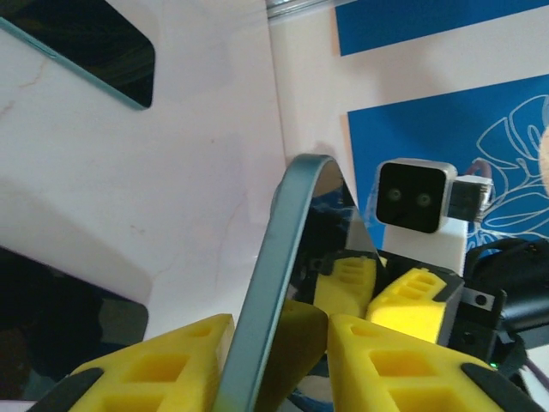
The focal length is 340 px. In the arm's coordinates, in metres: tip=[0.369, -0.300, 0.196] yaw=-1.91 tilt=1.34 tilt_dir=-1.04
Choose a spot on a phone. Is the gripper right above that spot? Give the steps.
Phone: pixel (84, 34)
Going straight down, the gripper lands at: (280, 331)
Gap right in the picture ≈ 0.022 m (measured parallel to the ground, though from here the point appears left of the landing spot)
Gap up in the picture ≈ 0.205 m
Picture right, in the arm's axes = (cos(yaw), sin(yaw)) = (cos(-1.91), sin(-1.91)) = (-0.333, -0.943)
Picture up, in the arm's axes = (-sin(yaw), cos(yaw)) = (0.943, -0.333)
Move = gap right × picture right + gap up × picture up = 0.022 × (-0.333, -0.943) + 0.205 × (0.943, -0.333) = (0.186, -0.089) m
Goal = tip + move = (0.369, -0.300) + (0.186, -0.089) = (0.555, -0.389) m
Length of the move = √(0.186² + (-0.089)²) = 0.206 m
Lined up (within 0.02 m)? 0.206 ≥ 0.02, so no
